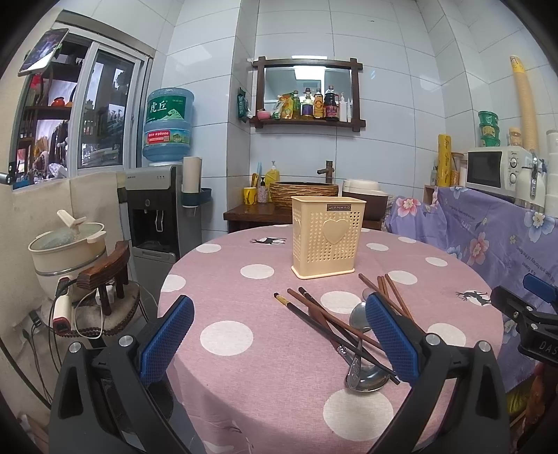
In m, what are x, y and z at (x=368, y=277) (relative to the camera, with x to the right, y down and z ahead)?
(0.188, 0.090, 0.420)

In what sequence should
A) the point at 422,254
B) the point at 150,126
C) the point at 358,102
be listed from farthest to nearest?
the point at 358,102 > the point at 150,126 > the point at 422,254

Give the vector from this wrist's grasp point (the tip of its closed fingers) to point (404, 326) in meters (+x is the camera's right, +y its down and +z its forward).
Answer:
(0.054, 0.005, -0.057)

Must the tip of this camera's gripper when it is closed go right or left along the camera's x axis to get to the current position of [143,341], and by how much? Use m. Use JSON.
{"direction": "left", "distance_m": 0.054}

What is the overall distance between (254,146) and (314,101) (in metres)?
0.519

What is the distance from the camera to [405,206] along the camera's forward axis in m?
0.922

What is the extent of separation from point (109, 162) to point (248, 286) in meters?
1.041

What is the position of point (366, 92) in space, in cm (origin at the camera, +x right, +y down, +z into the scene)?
(60.7, -99.3, 115.9)

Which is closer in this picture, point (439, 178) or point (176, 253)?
point (176, 253)

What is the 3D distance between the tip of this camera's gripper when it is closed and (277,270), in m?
0.326

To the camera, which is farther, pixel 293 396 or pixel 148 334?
pixel 293 396

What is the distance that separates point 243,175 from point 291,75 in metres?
0.820

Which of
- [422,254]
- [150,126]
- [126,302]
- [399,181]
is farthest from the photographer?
[399,181]

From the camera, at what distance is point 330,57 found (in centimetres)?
111.2

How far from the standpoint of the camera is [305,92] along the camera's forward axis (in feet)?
3.872

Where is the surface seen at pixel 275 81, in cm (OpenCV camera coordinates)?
(-2.8, -108.8, 124.6)

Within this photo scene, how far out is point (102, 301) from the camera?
368mm

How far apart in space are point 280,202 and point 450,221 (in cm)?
99.2

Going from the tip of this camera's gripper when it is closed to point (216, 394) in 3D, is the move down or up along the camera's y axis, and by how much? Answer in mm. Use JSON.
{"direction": "down", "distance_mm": 126}

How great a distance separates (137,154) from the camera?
3.160 ft

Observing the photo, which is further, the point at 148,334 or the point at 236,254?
the point at 236,254

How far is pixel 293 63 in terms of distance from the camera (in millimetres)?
1133

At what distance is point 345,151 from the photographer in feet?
4.320

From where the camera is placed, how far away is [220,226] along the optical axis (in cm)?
116.0

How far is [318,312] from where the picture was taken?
0.295 meters

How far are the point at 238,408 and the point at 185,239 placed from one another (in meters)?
0.977

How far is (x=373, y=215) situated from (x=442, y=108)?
1.195 meters
